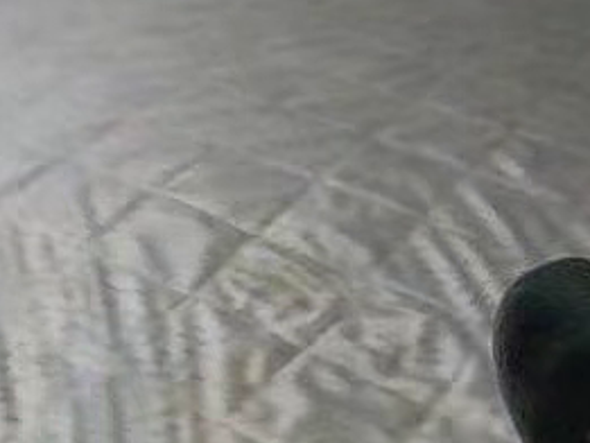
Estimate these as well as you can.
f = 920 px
Question: how much further back is the surface at (261, 68) compared to the surface at (417, 301)
In inches, please. No need to be exact.
Answer: 10 inches more distance.

Question: Tell me the distance between the camera and the surface at (441, 439). In inches, please. No need to be exact.
Answer: Looks like 22 inches.

Question: Check which of the surface at (80, 229) and the surface at (401, 118) is farther from the camera.
Answer: I think the surface at (401, 118).

